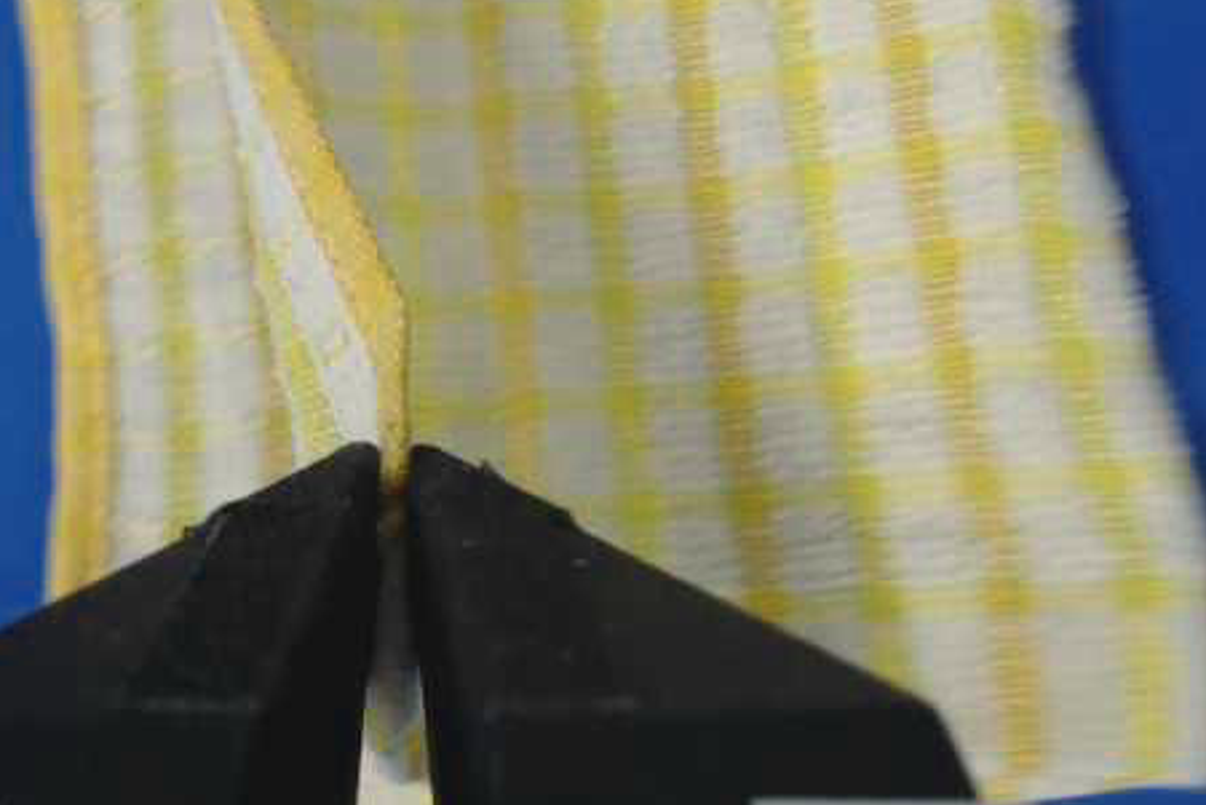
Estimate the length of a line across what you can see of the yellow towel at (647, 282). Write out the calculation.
Real span ≈ 13.8 cm
Edge pixels: (49, 282), (1132, 282)
Apparent span = 1132 - 49 = 1083 px
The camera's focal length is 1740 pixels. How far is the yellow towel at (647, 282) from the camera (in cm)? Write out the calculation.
Distance from the camera = focal length * real span / apparent span = 1740 * 13.8 / 1083 = 22.2 cm
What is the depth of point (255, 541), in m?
0.123
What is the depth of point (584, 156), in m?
0.225
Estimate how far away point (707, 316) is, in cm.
21.7
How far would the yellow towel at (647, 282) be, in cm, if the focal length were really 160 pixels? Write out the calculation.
Distance from the camera = focal length * real span / apparent span = 160 * 13.8 / 1083 = 2.0 cm
